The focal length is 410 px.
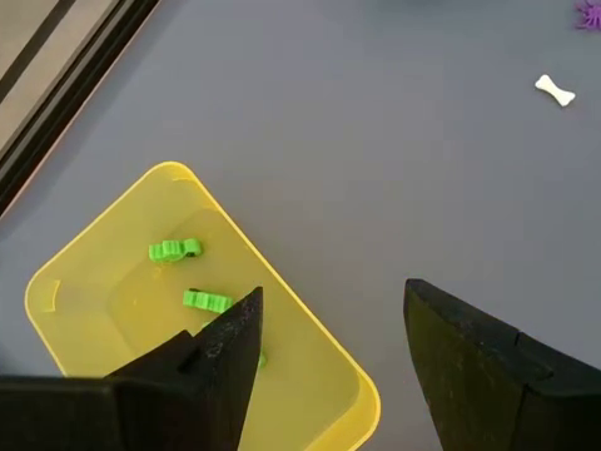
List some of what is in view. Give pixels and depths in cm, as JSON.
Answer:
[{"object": "yellow bin", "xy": [120, 301], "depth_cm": 29.0}, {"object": "white bone", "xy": [555, 92], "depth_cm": 27.6}]

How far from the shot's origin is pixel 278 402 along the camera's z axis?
259 mm

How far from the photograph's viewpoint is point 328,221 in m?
0.283

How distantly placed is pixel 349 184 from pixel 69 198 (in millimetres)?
225

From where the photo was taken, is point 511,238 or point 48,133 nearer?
point 511,238

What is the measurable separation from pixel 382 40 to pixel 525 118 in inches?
4.57

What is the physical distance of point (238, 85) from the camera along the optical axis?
0.319 metres

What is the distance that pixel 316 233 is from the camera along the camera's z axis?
0.282 m

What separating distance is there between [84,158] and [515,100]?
1.082ft

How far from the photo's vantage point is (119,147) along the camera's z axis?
0.324m

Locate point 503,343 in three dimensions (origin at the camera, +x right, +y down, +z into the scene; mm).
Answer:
(34, 20, 69)

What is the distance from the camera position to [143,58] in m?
0.340

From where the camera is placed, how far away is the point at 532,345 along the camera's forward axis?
69 mm

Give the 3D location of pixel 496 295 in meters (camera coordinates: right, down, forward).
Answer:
(0.122, 0.043, 0.255)

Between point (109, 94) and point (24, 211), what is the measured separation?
0.394ft

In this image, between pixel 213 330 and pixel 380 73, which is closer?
pixel 213 330

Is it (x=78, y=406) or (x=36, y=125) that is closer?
(x=78, y=406)

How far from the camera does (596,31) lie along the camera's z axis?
28.3 cm
